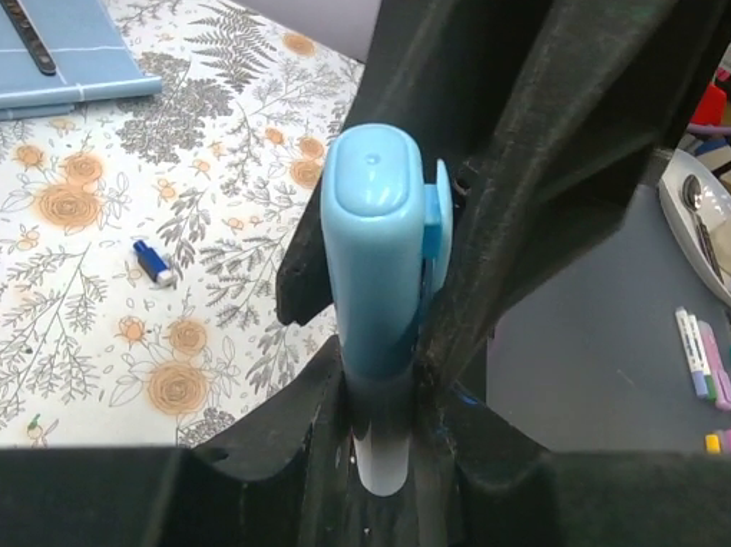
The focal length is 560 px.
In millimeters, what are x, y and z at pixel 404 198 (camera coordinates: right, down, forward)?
(6, -11, 79)

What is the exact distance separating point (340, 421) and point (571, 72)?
0.219ft

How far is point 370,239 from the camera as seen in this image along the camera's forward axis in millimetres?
78

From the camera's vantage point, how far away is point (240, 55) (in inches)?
24.82

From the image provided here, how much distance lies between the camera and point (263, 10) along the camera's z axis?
726 millimetres

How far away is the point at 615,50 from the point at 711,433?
25.93 inches

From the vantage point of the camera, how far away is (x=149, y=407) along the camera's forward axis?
0.383 m

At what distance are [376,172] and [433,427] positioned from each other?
4.0 cm

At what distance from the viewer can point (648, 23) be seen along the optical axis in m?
0.086

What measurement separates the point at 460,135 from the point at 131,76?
508mm

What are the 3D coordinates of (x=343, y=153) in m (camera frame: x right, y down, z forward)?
(-0.003, -0.018, 0.083)

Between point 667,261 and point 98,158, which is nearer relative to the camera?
point 98,158

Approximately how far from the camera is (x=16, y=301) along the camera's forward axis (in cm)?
38.7

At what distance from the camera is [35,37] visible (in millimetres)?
512

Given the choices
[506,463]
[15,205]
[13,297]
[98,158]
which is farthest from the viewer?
[98,158]

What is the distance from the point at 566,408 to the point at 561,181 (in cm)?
48.0

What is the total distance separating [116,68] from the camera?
0.541m

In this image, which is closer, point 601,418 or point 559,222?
point 559,222

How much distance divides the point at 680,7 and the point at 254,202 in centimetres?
44.8

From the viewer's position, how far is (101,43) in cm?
55.0

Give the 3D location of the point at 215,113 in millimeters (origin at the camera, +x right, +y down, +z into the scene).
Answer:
(-148, -158, 564)

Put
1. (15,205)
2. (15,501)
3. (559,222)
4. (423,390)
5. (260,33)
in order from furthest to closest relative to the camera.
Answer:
1. (260,33)
2. (15,205)
3. (559,222)
4. (423,390)
5. (15,501)
